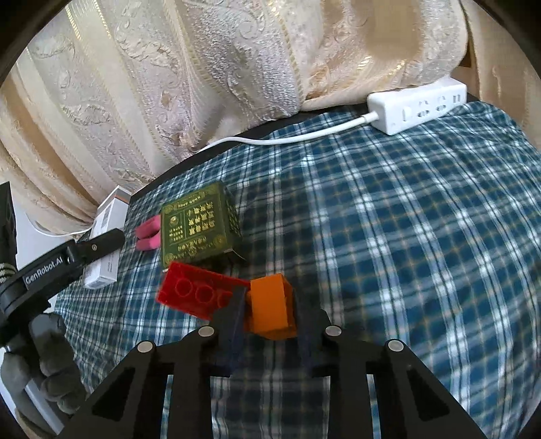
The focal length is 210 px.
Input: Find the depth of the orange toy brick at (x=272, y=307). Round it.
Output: It's about 0.10 meters away.
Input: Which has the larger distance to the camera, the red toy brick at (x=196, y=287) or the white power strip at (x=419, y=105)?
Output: The white power strip sits farther back.
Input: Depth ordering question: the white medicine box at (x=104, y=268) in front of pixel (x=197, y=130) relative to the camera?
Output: yes
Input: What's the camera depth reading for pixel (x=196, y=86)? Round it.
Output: It's 0.21 meters away.
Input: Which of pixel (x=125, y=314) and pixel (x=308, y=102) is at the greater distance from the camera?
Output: Pixel (x=308, y=102) is further.
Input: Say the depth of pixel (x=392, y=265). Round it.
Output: I'd estimate 0.12 meters.
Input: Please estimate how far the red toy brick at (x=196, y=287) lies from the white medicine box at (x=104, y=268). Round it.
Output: Estimated: 0.11 meters.
